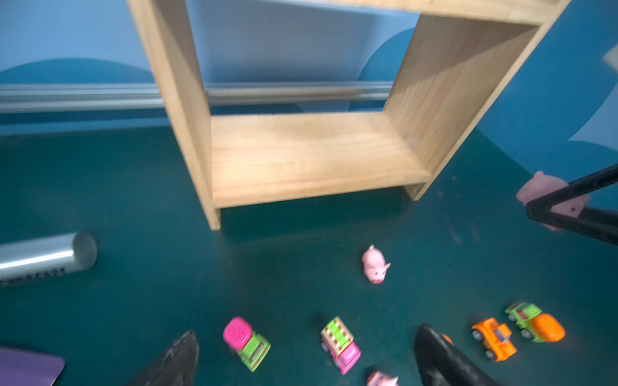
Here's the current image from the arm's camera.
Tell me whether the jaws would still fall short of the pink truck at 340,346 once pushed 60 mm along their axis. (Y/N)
Y
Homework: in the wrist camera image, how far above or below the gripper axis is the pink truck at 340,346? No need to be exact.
146 mm down
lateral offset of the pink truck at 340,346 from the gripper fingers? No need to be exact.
43 mm right
